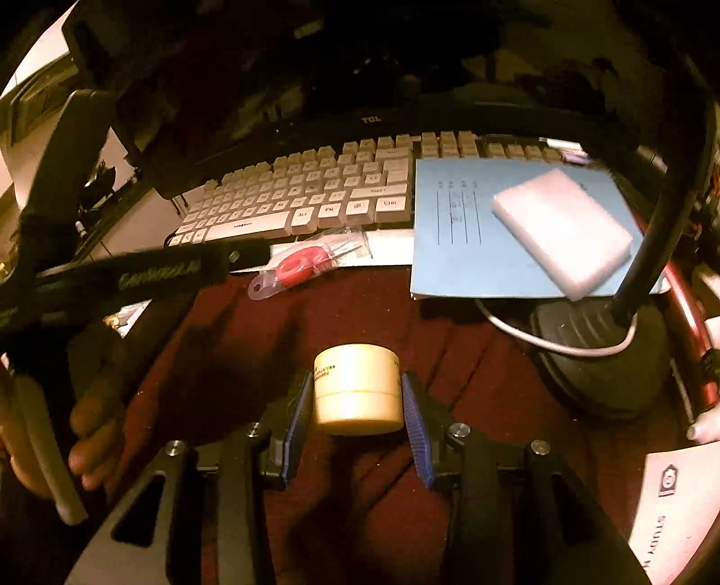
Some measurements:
**Question:** distance camera the spot at pixel 370,240
Give it in centimeters. Leave out the unit.
**Answer:** 20.5

**Question:** Which object lies further away from the lens, the spot at pixel 586,237 or the spot at pixel 207,470?
**Answer:** spot at pixel 586,237

**Question:** Camera distance of the spot at pixel 398,147 in centimeters? Leave out the unit.
**Answer:** 23.1

